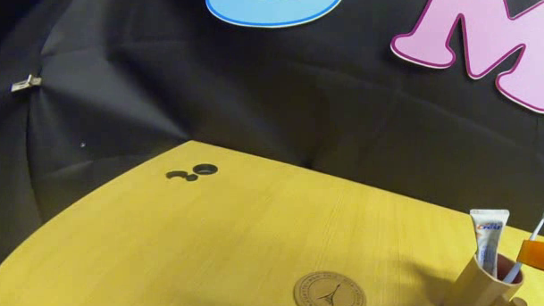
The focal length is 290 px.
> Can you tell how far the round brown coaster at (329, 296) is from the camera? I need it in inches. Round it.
approximately 11 inches
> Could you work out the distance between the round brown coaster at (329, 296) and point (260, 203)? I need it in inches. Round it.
approximately 9 inches
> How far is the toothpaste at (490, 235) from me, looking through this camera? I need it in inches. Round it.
approximately 9 inches
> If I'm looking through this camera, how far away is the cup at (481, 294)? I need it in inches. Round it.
approximately 8 inches
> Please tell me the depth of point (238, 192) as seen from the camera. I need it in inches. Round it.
approximately 20 inches
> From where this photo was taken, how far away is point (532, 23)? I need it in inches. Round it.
approximately 13 inches
